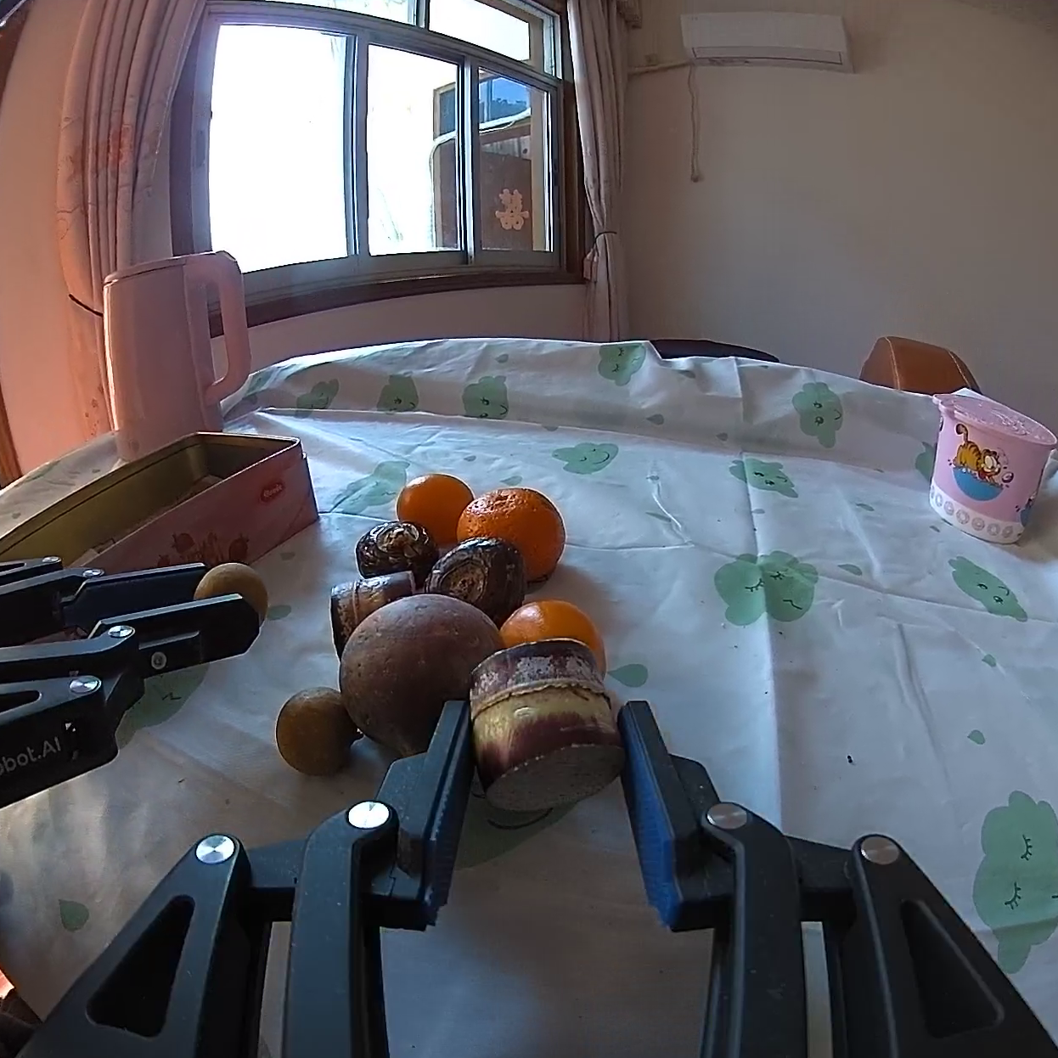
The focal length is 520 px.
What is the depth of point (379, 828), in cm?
7.1
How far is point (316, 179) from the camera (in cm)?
108.7
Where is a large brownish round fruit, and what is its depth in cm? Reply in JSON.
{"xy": [410, 656], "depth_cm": 12.4}
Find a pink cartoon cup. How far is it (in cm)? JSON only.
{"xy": [986, 507], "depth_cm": 25.3}
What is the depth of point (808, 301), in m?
1.866
